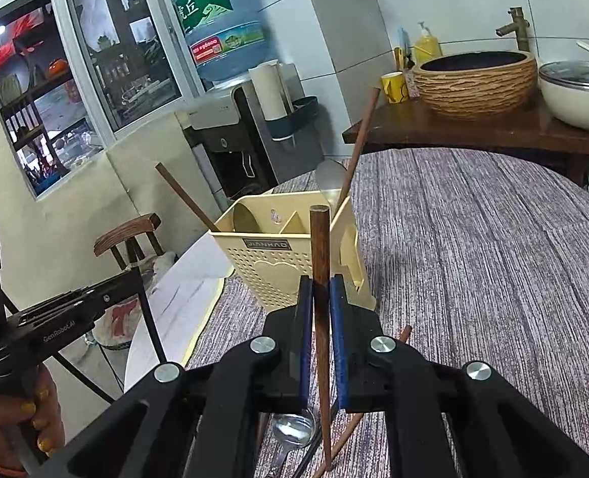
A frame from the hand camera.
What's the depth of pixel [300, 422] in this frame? 25.2 cm.
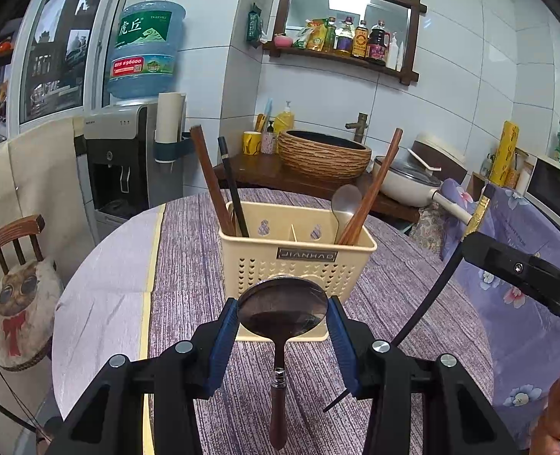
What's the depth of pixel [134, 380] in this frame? 5.4 cm.
